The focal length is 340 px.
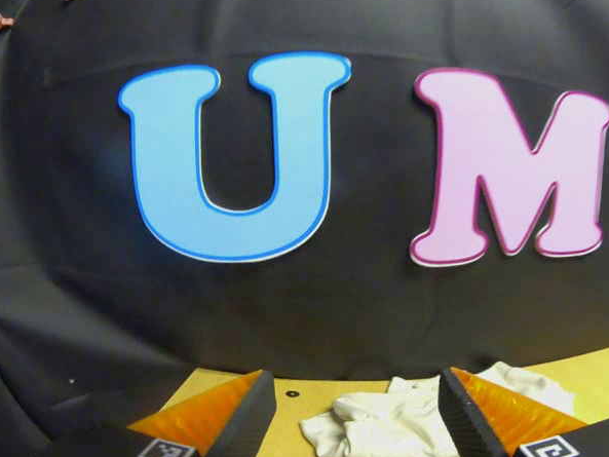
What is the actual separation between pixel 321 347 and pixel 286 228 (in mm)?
259

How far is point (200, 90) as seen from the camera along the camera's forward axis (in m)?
0.400

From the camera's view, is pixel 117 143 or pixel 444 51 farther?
pixel 117 143

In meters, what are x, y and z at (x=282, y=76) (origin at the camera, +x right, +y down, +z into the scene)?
(-0.035, -0.223, 0.386)

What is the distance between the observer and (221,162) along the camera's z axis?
41.9 centimetres

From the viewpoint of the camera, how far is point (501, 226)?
39.5 centimetres

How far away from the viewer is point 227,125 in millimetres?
408

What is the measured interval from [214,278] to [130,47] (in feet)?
1.438

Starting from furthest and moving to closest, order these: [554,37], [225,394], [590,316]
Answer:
1. [590,316]
2. [554,37]
3. [225,394]

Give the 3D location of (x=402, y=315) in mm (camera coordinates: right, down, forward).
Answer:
(148, 154, 475)

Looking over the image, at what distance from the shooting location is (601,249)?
381 millimetres

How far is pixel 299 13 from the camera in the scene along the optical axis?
0.367 metres

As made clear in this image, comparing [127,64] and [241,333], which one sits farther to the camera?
[241,333]

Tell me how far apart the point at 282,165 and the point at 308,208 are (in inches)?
2.79

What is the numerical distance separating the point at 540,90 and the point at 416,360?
1.833ft

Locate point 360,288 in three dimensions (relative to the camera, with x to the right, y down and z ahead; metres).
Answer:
(0.080, 0.097, 0.458)

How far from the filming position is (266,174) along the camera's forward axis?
41.6cm

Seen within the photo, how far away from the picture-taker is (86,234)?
47.5cm

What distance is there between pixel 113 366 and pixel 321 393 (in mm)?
431

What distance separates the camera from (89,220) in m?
0.467

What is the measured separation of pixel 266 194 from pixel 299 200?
44 millimetres

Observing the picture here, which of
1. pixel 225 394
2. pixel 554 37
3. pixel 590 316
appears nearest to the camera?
pixel 225 394
